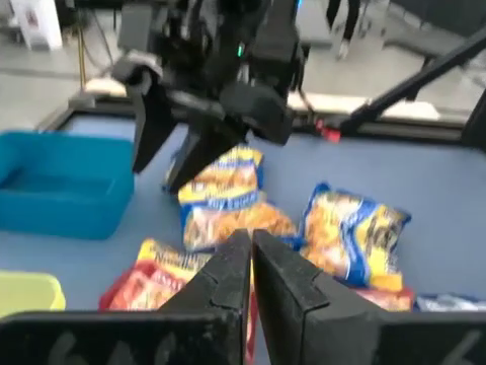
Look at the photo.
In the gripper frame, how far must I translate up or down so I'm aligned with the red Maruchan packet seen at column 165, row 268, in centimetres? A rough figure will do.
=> 12 down
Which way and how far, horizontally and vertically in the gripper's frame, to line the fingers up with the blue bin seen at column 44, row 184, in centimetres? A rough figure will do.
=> 26 left, then 10 down
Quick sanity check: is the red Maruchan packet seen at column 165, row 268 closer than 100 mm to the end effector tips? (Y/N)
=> N
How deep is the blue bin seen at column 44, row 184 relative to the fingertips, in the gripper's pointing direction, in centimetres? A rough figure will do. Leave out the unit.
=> 33
